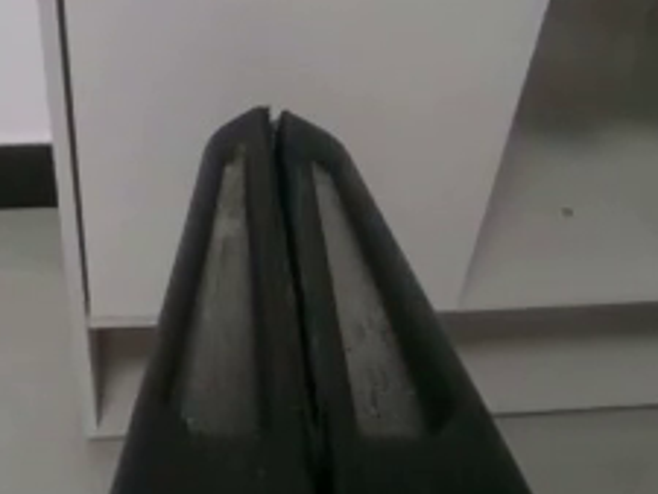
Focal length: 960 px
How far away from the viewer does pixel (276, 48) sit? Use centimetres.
The depth of pixel (276, 48) is 37.2 cm.
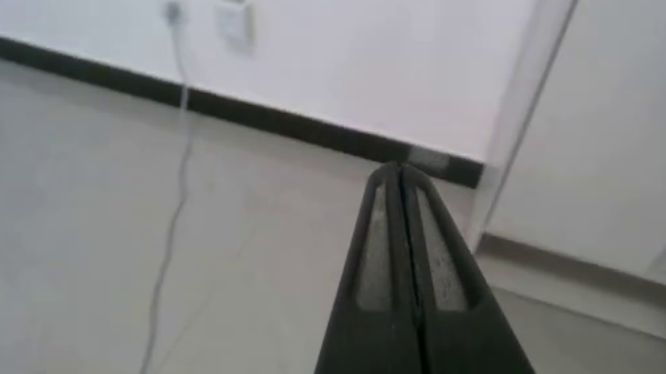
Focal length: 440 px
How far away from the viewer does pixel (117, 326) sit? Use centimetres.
The depth of pixel (117, 326) is 56.9 cm.
